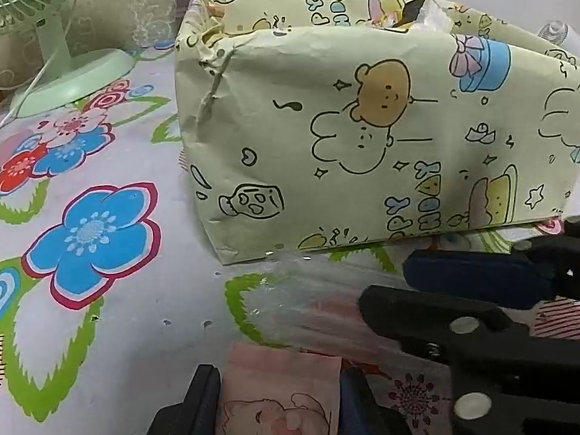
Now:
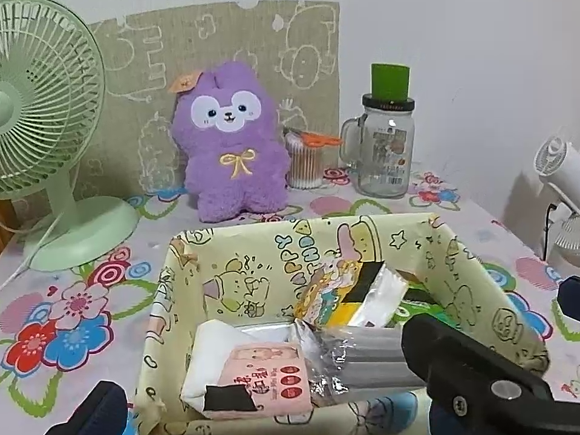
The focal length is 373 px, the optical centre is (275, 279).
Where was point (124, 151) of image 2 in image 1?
[117, 7]
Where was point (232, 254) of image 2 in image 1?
[260, 14]
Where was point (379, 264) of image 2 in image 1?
[422, 0]
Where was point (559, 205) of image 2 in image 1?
hidden
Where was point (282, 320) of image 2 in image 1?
hidden
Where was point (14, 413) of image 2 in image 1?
out of view
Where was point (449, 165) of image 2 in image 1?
hidden
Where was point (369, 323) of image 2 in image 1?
[422, 42]
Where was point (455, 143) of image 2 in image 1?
hidden
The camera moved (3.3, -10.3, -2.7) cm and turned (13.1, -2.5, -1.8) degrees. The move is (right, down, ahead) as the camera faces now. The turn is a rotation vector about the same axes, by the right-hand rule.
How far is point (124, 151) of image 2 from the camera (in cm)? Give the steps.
In image 1: (117, 7)
Lens distortion: too large to triangulate
Depth ≈ 50.9 cm
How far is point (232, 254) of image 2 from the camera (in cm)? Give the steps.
In image 1: (260, 14)
Lens distortion: too large to triangulate
Depth ≈ 25.2 cm
